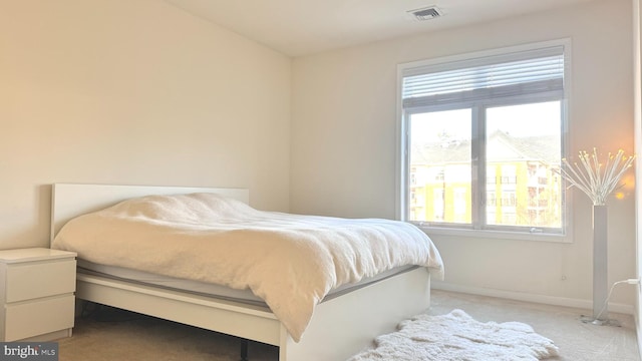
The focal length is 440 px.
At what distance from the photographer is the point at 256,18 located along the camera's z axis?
402cm

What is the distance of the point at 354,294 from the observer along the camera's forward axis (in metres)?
2.38

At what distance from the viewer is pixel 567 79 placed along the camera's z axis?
11.9 feet

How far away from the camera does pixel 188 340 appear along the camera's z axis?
2.61 meters

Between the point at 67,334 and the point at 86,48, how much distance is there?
1.94 m

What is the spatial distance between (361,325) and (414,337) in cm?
37

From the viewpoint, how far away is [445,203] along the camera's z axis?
421 cm

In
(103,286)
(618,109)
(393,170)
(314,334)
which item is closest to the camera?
(314,334)

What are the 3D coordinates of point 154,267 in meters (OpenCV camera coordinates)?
(-0.90, 0.47, 2.37)

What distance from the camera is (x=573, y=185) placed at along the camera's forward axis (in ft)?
11.7

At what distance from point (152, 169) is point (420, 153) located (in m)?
2.51

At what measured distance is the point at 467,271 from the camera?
13.2ft

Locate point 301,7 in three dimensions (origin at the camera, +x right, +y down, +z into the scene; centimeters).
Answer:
(-17, -148, 376)

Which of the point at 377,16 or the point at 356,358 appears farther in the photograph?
the point at 377,16

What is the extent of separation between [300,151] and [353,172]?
0.73 metres

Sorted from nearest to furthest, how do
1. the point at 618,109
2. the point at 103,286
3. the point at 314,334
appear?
the point at 314,334 → the point at 103,286 → the point at 618,109

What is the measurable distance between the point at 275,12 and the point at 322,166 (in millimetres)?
1734

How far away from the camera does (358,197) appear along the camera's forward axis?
4.65 metres

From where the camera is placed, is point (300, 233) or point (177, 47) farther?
point (177, 47)

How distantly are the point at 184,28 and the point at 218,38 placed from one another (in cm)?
40

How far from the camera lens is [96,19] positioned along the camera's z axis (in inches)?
126

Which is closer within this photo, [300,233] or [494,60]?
[300,233]

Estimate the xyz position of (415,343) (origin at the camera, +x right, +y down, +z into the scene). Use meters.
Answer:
(0.54, 0.93, 2.51)
